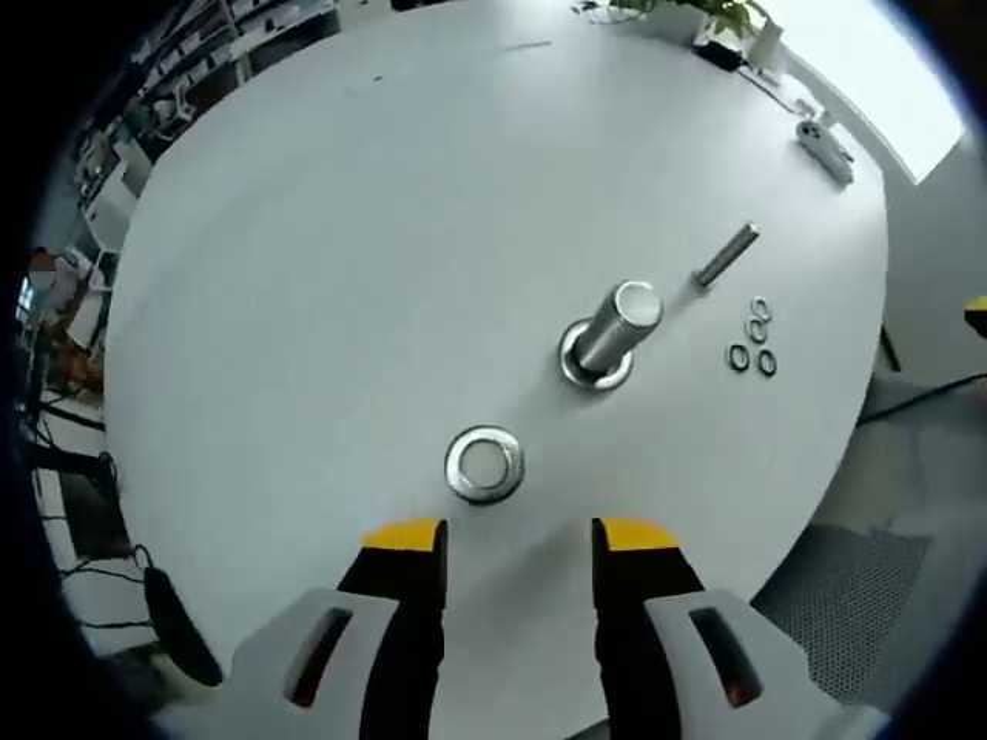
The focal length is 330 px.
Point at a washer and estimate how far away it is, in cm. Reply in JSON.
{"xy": [478, 435], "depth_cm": 15.0}
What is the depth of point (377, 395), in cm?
15.3
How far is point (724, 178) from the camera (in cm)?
21.2
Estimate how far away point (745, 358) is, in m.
0.166
